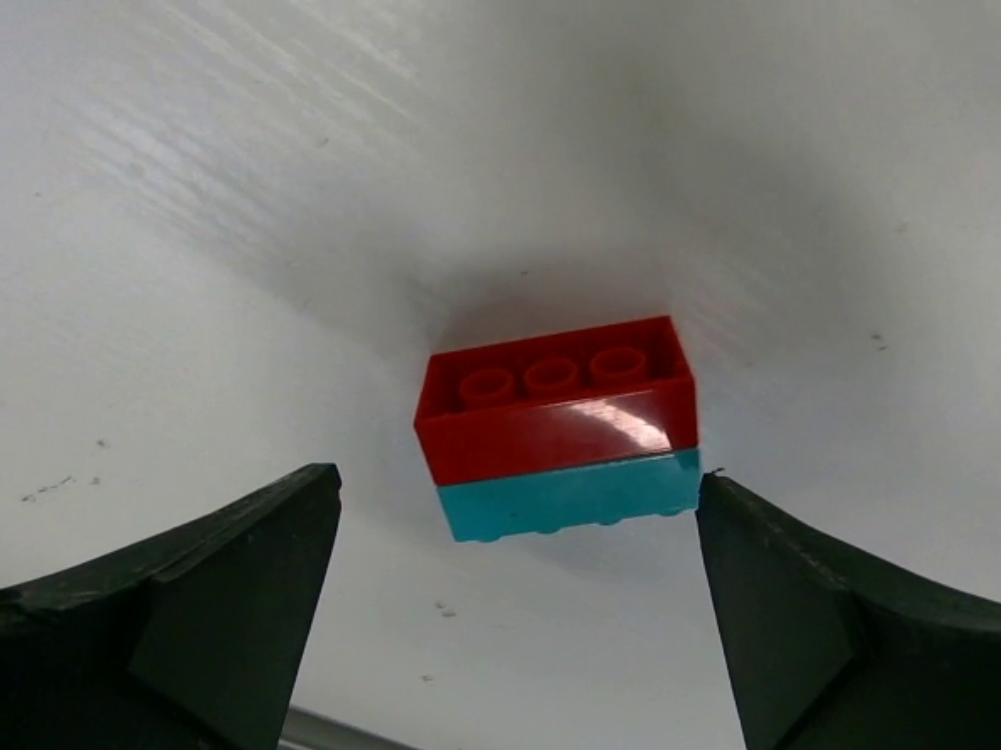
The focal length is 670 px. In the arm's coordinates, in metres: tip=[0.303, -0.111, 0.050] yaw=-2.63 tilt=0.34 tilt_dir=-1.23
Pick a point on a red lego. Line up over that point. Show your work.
Red lego: at (602, 392)
Going straight down, the gripper lands at: (513, 464)
Gap right in the image ≈ 0.021 m
Gap up in the image ≈ 0.019 m
Image right, in the arm's axes = (cos(yaw), sin(yaw)) = (cos(-2.63), sin(-2.63)) = (-0.872, -0.490)
Image up, in the arm's axes = (-sin(yaw), cos(yaw)) = (0.490, -0.872)
Move = gap right × image right + gap up × image up = 0.021 × (-0.872, -0.490) + 0.019 × (0.490, -0.872) = (-0.009, -0.027) m
Goal = tip + move = (0.303, -0.111) + (-0.009, -0.027) = (0.294, -0.138) m
Distance to move = √((-0.009)² + (-0.027)²) = 0.028 m
Lined up to begin with (within 0.02 m)? 0.028 ≥ 0.02, so no
